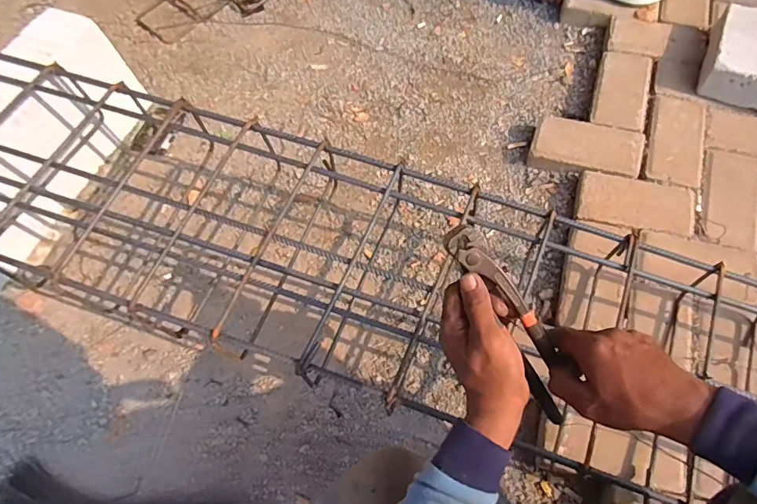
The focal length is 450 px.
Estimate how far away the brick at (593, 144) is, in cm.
89.4
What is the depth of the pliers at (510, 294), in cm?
41.3
